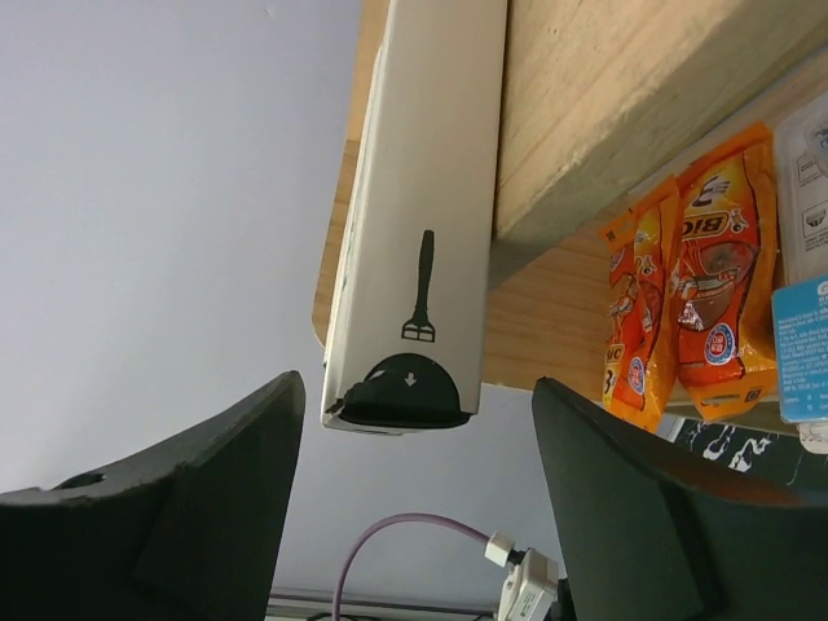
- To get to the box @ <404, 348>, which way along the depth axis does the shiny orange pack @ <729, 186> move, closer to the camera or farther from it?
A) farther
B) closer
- B)
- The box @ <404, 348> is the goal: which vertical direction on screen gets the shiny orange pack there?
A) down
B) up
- A)
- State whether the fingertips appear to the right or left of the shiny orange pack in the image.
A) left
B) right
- A)
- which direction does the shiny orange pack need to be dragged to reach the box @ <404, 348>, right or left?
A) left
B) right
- A)
